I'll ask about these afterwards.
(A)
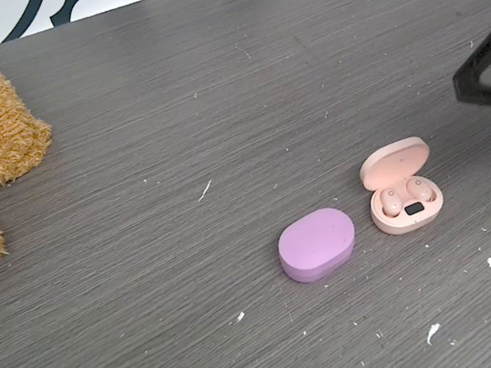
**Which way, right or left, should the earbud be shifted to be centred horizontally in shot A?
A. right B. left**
B.

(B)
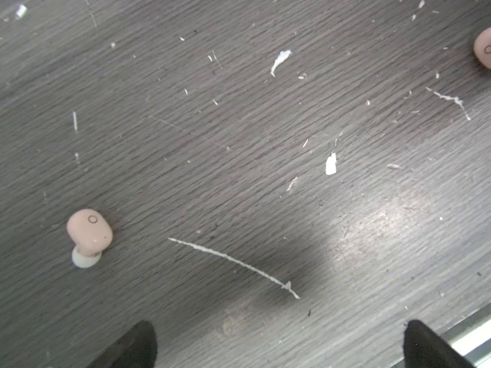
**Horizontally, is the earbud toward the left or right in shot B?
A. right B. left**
B.

